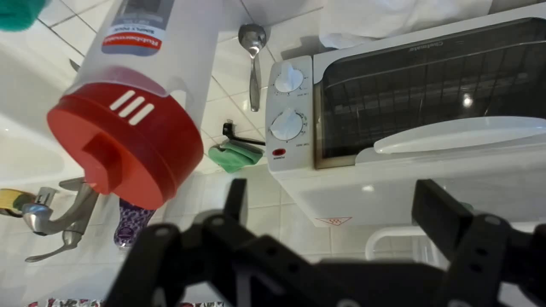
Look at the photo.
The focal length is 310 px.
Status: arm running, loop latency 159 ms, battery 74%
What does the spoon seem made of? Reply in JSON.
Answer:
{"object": "spoon", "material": "metal"}
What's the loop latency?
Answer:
The loop latency is 159 ms.
how far away is the spot at pixel 446,63 from the camera in this shot
Answer:
38.3 centimeters.
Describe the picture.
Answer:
A black gripper is over a white tiled surface with a toaster oven, a spoon, a tap and a container with a red lid.
From where the camera stands, is the spot near 27,123 or the tap near 78,213 closer?
Answer:
The spot near 27,123.
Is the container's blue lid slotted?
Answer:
The lid does have slots, but it is red, not blue.
